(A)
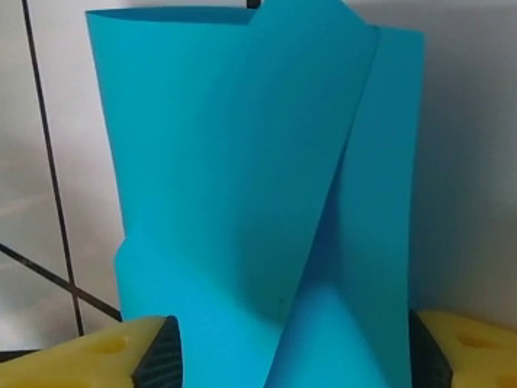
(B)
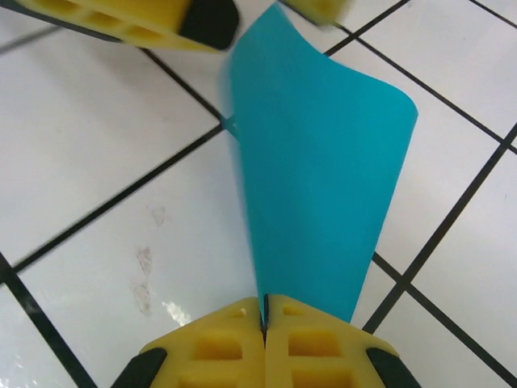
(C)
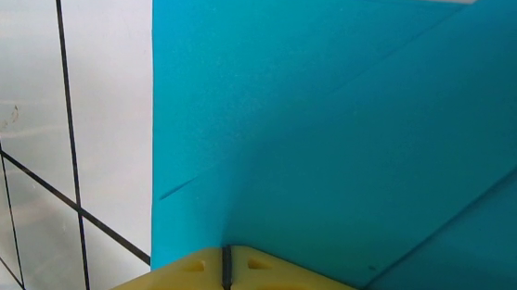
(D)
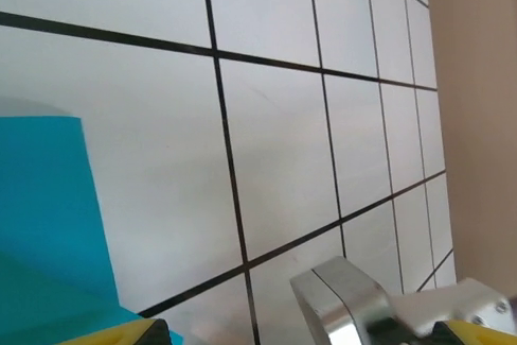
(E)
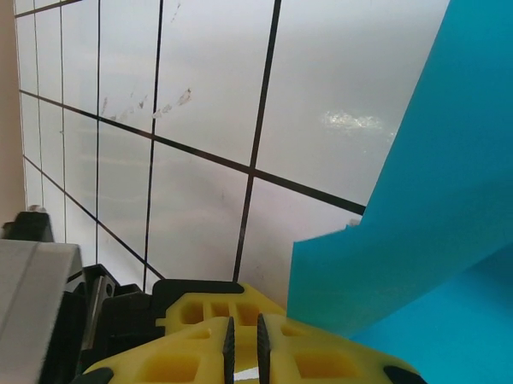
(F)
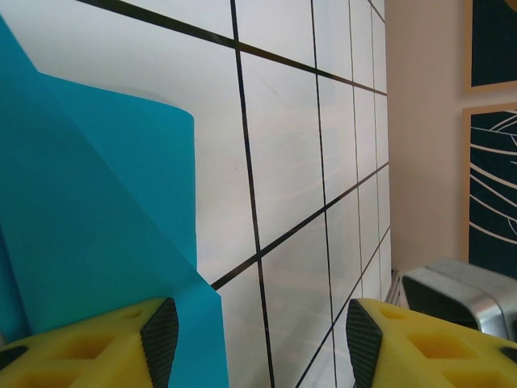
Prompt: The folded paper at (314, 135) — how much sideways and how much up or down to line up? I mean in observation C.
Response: Roughly 16 millimeters right and 41 millimeters up.

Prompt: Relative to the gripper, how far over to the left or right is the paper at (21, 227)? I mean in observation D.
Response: About 78 millimeters left, I think.

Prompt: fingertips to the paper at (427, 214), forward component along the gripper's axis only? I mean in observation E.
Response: 30 millimeters in the pointing direction.

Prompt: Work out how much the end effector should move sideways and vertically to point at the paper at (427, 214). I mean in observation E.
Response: Adjust 60 millimeters right and 21 millimeters up.

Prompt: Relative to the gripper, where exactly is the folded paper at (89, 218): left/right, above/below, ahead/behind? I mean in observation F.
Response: Move 43 millimeters left, 32 millimeters up and 1 millimeter back.

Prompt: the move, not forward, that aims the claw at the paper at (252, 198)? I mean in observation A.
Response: The offset is 7 millimeters left and 18 millimeters up.

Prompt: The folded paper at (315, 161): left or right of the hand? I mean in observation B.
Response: Right!

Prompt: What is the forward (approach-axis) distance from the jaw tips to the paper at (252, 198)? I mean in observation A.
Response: 15 millimeters or so.

